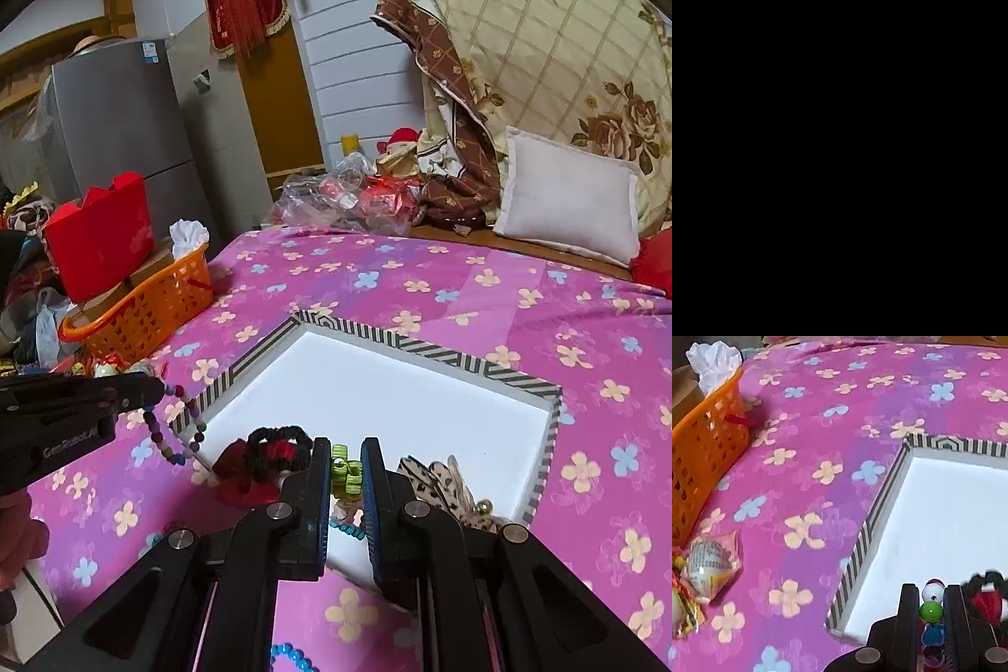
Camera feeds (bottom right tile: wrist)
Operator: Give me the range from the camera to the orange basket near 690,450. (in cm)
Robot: 37.2
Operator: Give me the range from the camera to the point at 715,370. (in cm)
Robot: 38.8
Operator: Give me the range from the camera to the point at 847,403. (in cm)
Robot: 47.9
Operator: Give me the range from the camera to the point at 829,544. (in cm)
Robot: 31.3
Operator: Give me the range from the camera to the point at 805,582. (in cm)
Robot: 29.4
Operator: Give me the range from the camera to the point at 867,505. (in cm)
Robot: 33.4
